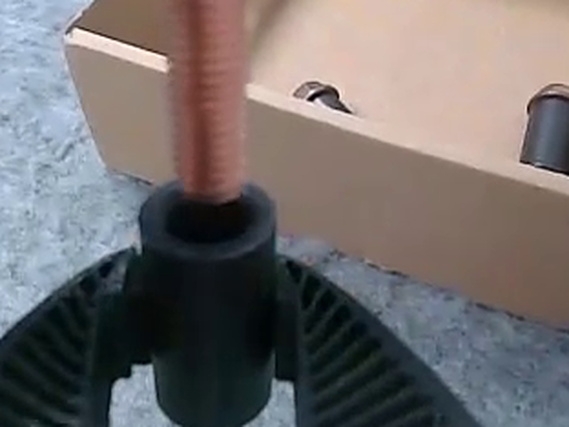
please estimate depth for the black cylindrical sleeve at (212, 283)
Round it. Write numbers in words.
Four inches.
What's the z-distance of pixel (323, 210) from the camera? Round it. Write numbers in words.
Eleven inches.
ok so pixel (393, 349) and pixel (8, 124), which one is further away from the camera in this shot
Pixel (8, 124).
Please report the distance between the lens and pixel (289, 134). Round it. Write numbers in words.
Ten inches.
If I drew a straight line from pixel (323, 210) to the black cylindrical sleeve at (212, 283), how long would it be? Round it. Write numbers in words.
Seven inches.
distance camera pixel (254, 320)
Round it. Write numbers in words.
Five inches.
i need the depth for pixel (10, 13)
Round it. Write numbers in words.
Fifteen inches.
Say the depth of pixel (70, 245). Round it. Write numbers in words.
Twelve inches.
